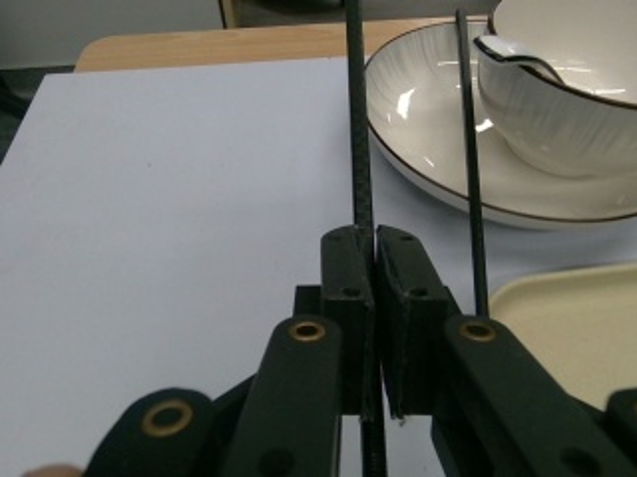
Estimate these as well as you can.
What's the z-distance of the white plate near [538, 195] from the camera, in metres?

0.223 meters.

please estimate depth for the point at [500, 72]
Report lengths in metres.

0.192 meters.

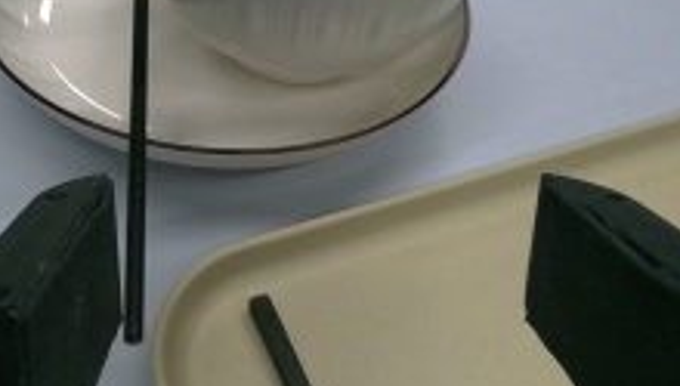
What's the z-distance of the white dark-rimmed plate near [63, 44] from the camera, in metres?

0.239 meters.

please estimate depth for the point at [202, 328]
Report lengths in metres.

0.181 meters.

